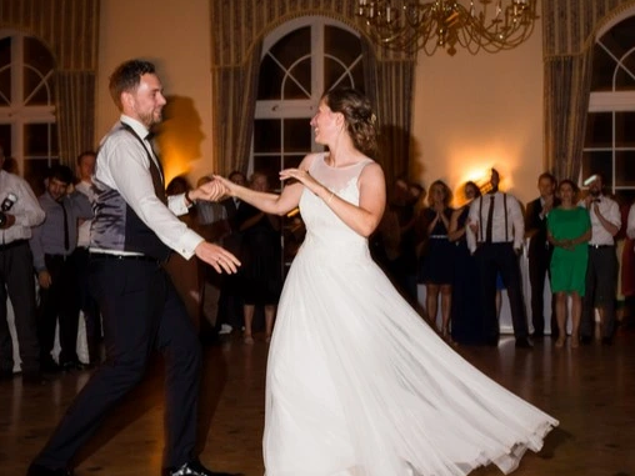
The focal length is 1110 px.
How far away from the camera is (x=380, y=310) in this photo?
4.30 metres

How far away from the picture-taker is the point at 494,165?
11629mm

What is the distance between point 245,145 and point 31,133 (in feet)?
8.94

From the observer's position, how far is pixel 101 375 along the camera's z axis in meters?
4.25

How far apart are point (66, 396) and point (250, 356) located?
234cm

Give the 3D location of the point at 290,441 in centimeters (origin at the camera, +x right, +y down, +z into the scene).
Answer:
(-10, 75, 410)

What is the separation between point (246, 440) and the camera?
18.3 feet

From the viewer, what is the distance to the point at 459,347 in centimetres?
988

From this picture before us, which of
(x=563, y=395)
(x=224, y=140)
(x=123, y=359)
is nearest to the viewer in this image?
(x=123, y=359)

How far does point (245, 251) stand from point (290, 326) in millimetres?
6340

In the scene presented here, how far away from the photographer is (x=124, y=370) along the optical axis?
4.25 m

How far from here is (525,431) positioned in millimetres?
4431

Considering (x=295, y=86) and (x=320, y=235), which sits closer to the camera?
(x=320, y=235)

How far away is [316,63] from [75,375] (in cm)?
553

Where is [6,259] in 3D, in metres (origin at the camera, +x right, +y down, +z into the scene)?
(-2.12, 0.15, 7.56)

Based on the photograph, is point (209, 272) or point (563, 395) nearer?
point (563, 395)

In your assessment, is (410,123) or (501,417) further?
(410,123)

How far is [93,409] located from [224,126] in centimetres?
816

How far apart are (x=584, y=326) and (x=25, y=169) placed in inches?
265

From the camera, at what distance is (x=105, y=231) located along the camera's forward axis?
431 cm

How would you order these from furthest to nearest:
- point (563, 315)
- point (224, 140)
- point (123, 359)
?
1. point (224, 140)
2. point (563, 315)
3. point (123, 359)

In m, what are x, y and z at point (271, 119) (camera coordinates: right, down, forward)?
(-0.52, -1.35, 12.58)

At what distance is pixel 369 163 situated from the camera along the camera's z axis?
173 inches
